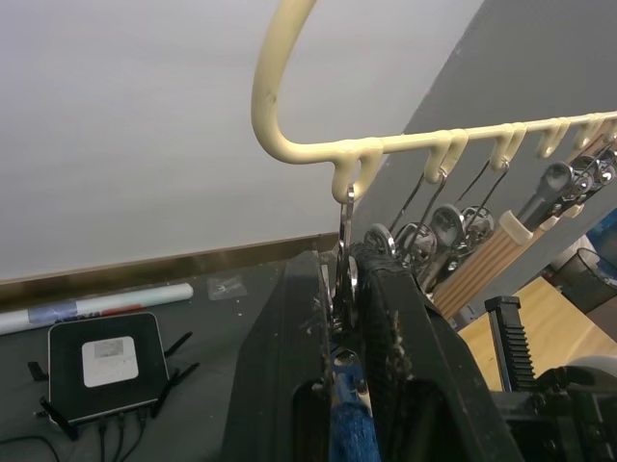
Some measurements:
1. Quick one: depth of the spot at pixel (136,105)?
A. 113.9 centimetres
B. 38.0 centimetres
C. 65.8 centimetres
C
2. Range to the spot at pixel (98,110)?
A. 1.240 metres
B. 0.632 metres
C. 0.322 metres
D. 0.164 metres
B
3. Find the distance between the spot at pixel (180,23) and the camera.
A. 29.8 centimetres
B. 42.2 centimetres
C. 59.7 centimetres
C
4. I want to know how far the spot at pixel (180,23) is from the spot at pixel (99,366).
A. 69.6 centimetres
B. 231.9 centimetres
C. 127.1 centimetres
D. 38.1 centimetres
A
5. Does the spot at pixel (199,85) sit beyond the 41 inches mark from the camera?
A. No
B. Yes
A
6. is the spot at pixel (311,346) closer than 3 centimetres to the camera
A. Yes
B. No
B
